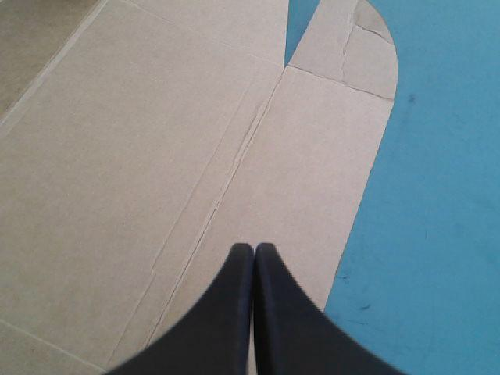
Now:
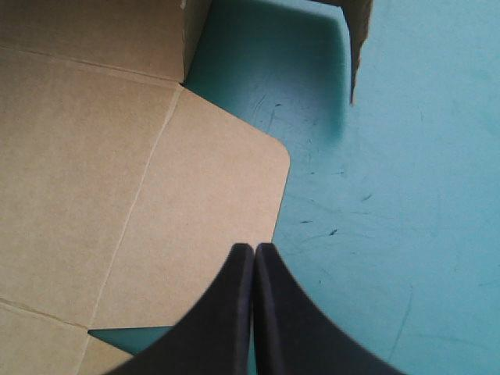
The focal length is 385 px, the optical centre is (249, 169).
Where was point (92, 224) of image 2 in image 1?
[89, 293]
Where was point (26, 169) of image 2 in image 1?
[32, 223]
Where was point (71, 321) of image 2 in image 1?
out of view
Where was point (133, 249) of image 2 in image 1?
[125, 327]
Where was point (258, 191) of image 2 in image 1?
hidden
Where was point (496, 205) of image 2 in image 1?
[486, 338]
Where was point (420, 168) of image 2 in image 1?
[419, 287]
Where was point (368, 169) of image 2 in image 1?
[369, 279]
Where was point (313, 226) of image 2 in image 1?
hidden
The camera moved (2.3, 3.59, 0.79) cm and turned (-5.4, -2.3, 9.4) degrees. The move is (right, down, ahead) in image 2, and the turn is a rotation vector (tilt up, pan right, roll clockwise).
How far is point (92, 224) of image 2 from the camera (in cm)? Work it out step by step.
In image 1: (89, 293)
Lens distortion: small
Corrected for the turn = (89, 293) rotated by (5.4, 2.3, -9.4) degrees = (129, 275)
Shift in y = 275 − 224 = 51 px
Pixels from centre = 275 − 169 = 106 px
Depth = (focal length × move down − pixels from centre × move ahead) / shift = (385 × 3.59 − 106 × 0.79) / 51 = (1382.15 − 83.74) / 51 = 1298.41 / 51 = 25.5 cm
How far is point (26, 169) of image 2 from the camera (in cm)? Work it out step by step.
In image 1: (32, 223)
Lens distortion: small
Corrected for the turn = (32, 223) rotated by (5.4, 2.3, -9.4) degrees = (63, 218)
Shift in y = 218 − 169 = 49 px
Pixels from centre = 218 − 169 = 49 px
Depth = (focal length × move down − pixels from centre × move ahead) / shift = (385 × 3.59 − 49 × 0.79) / 49 = (1382.15 − 38.71) / 49 = 1343.44 / 49 = 27.4 cm
